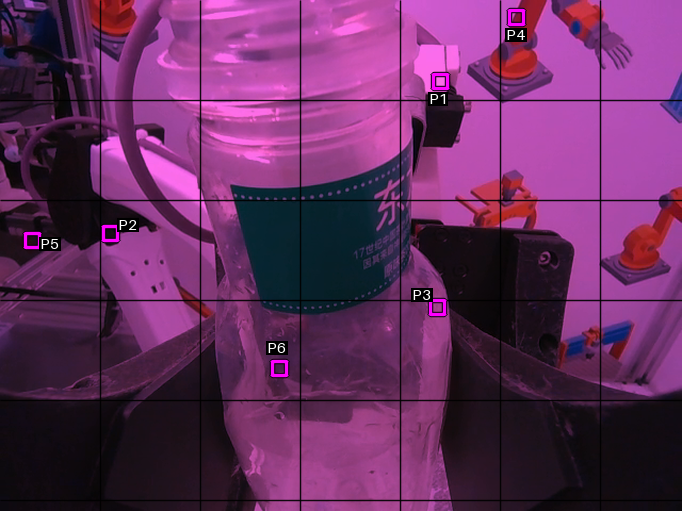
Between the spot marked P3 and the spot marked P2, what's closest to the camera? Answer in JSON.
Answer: {"value": "spot marked P3"}
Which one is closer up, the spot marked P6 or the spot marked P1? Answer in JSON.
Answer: {"value": "spot marked P6"}
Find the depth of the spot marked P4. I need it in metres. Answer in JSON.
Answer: {"value_m": 0.573}
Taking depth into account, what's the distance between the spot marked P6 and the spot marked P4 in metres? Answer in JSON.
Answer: {"value_m": 0.650}
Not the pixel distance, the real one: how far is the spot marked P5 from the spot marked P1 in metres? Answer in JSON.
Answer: {"value_m": 1.283}
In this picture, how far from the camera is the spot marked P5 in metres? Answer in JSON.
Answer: {"value_m": 1.110}
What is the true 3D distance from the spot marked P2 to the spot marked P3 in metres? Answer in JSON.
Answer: {"value_m": 0.406}
